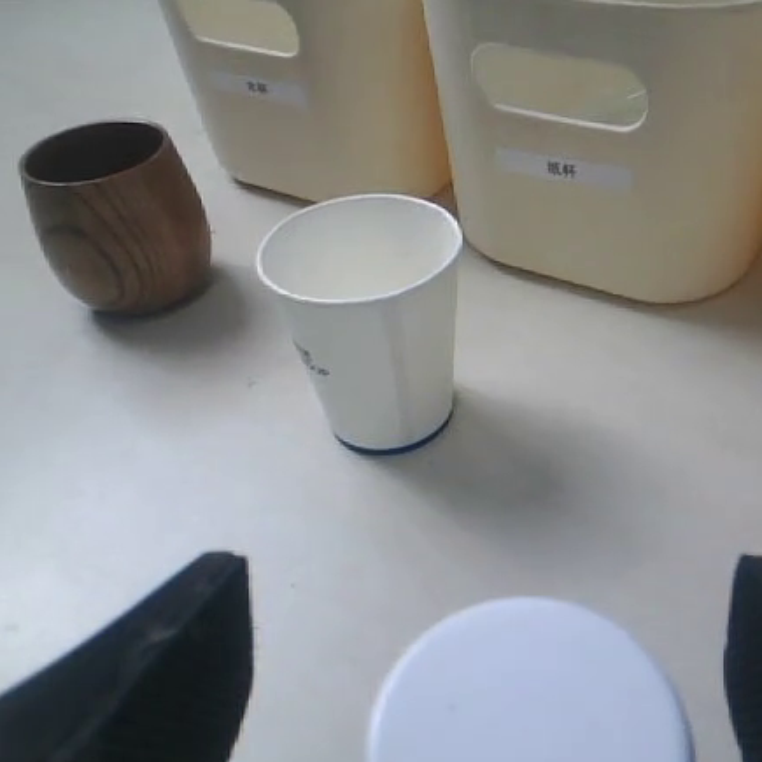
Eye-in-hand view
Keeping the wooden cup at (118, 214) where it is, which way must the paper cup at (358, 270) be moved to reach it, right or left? left
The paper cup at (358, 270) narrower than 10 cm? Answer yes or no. Yes
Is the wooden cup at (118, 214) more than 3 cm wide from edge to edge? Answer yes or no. Yes
